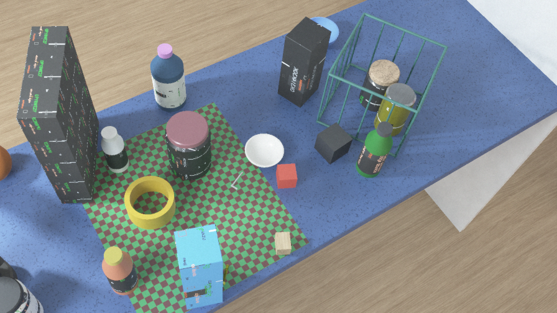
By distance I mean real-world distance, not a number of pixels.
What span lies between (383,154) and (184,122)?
0.406 meters

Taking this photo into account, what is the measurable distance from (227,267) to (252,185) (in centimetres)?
19.3

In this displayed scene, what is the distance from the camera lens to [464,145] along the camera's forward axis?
130.8 centimetres

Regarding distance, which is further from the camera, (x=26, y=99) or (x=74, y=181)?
(x=74, y=181)

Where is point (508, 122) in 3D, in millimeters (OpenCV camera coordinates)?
(549, -82, 1354)

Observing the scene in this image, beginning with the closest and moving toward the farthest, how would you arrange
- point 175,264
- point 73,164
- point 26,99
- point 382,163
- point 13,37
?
1. point 26,99
2. point 73,164
3. point 175,264
4. point 382,163
5. point 13,37

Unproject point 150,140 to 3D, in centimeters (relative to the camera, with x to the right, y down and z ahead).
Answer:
(-28.1, -3.5, 124.1)

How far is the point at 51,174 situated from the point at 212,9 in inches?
65.87

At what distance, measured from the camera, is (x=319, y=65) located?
1.260 m

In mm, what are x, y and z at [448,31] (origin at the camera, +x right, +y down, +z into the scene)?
(448, -328, 1493)

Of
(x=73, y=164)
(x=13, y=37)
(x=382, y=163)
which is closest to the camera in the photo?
(x=73, y=164)

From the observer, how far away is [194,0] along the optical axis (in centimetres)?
257.7

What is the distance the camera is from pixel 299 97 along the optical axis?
4.250 feet

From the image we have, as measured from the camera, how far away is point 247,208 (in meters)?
1.176

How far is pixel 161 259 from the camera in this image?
110.3 centimetres

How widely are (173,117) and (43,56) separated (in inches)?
10.31

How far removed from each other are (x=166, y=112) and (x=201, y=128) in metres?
0.213

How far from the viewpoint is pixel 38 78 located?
0.933m

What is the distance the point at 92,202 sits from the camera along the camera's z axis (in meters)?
1.152

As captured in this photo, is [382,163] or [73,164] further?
[382,163]

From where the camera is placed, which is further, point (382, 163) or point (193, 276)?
point (382, 163)

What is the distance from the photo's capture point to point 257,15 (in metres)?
2.561

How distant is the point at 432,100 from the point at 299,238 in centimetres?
49.4
